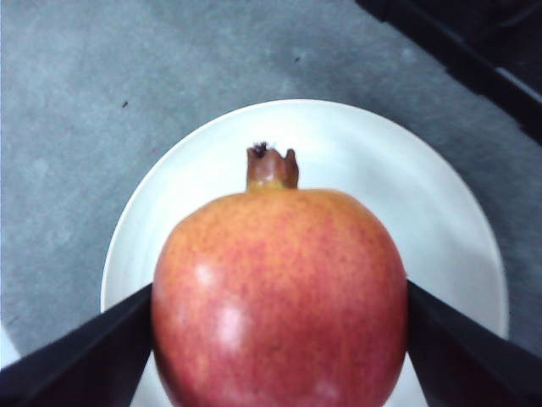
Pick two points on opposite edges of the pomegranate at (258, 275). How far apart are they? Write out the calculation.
True size ~ 6.5 cm
Edge pixels: (155, 275), (405, 275)
Apparent size = 405 - 155 = 250 px
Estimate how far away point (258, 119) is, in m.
0.216
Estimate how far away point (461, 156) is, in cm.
21.4
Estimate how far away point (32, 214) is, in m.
0.258
